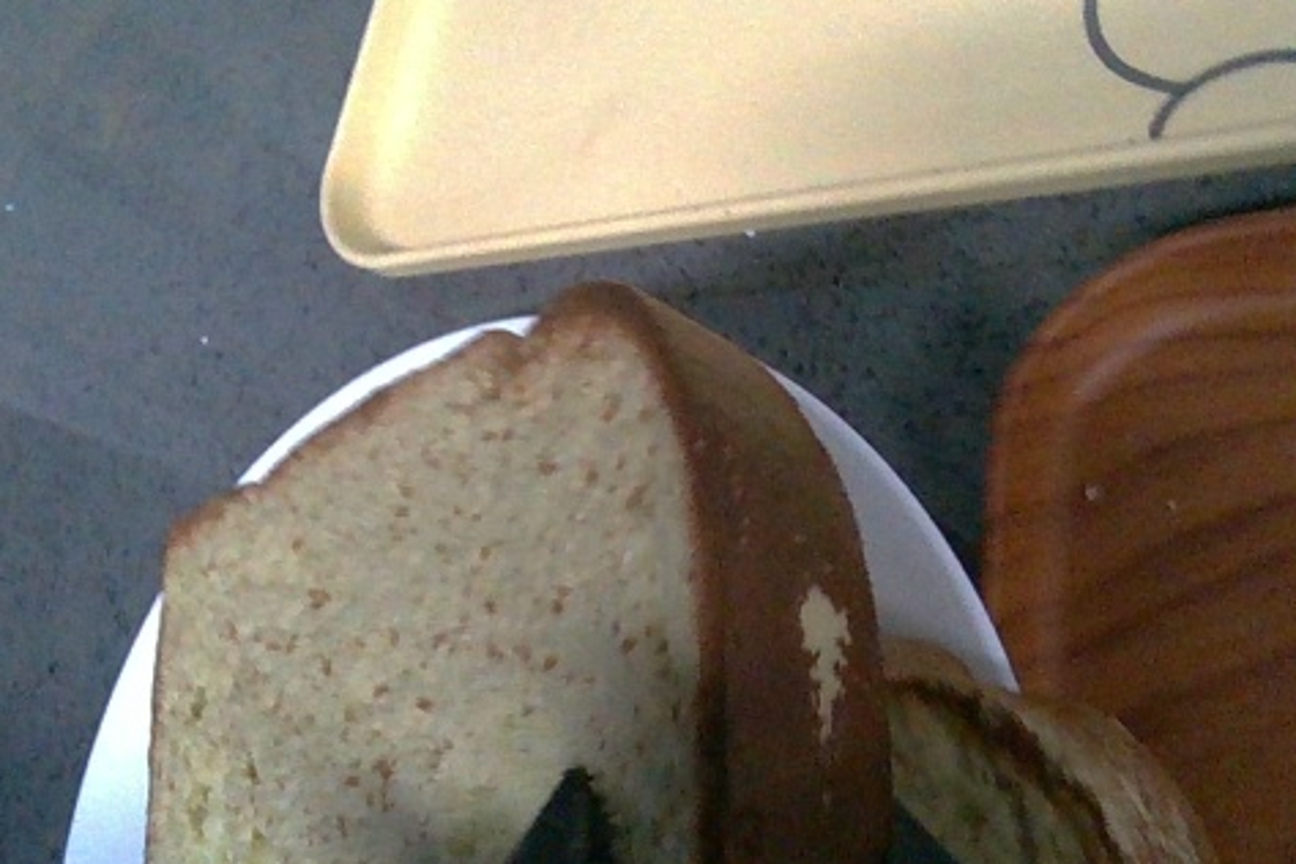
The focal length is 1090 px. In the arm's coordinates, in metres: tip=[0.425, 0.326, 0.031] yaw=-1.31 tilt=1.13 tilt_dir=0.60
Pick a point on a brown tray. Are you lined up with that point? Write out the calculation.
Brown tray: at (1250, 493)
Where the gripper would land if it went straight down: (720, 806)
Offset right in the picture: about 0.047 m
Offset up in the picture: about 0.054 m
Picture right, in the arm's axes = (cos(yaw), sin(yaw)) = (cos(-1.31), sin(-1.31)) = (0.258, -0.966)
Picture up, in the arm's axes = (-sin(yaw), cos(yaw)) = (0.966, 0.258)
Move = offset right * picture right + offset up * picture up = 0.047 * (0.258, -0.966) + 0.054 * (0.966, 0.258) = (0.064, -0.031) m
New position = tip + move = (0.425, 0.326) + (0.064, -0.031) = (0.489, 0.295) m
Distance to move = sqrt(0.064^2 + (-0.031)^2) = 0.071 m
Lined up (within 0.02 m)? 0.071 >= 0.02, so no
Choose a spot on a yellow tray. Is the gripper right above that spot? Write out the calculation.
Yellow tray: at (594, 72)
Where the gripper would land if it went straight down: (720, 806)
Offset right in the picture: about -0.057 m
Offset up in the picture: about 0.193 m
Picture right, in the arm's axes = (cos(yaw), sin(yaw)) = (cos(-1.31), sin(-1.31)) = (0.258, -0.966)
Picture up, in the arm's axes = (-sin(yaw), cos(yaw)) = (0.966, 0.258)
Move = offset right * picture right + offset up * picture up = -0.057 * (0.258, -0.966) + 0.193 * (0.966, 0.258) = (0.172, 0.105) m
New position = tip + move = (0.425, 0.326) + (0.172, 0.105) = (0.597, 0.431) m
Distance to move = sqrt(0.172^2 + 0.105^2) = 0.202 m
Lined up (within 0.02 m)? 0.202 >= 0.02, so no
